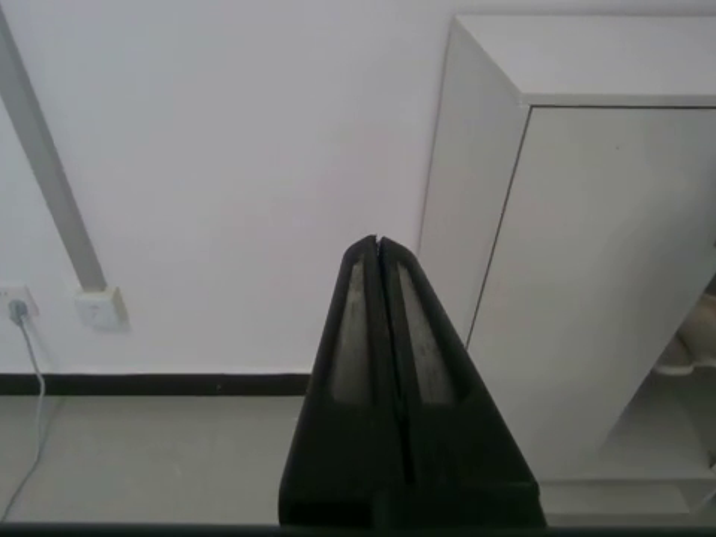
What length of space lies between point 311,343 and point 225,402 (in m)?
0.253

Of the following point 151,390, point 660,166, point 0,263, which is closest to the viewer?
point 660,166

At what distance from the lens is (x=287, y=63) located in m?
0.677

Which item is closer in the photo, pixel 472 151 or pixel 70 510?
pixel 472 151

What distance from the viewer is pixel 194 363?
3.383ft

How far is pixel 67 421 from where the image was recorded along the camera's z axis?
103.4 centimetres

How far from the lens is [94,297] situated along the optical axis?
87.9cm

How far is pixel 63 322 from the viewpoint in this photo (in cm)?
94.6

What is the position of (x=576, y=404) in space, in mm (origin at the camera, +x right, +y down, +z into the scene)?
(317, 199, 724)

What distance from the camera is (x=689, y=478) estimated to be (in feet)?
3.007

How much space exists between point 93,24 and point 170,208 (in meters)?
0.280

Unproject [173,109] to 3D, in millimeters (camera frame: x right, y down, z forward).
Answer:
(-269, -232, 706)

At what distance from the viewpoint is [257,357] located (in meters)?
1.028

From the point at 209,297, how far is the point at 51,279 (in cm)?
28.9

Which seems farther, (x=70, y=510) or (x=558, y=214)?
(x=70, y=510)

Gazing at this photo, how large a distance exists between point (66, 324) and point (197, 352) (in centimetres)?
26.1

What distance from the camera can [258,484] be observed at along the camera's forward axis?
3.172 ft

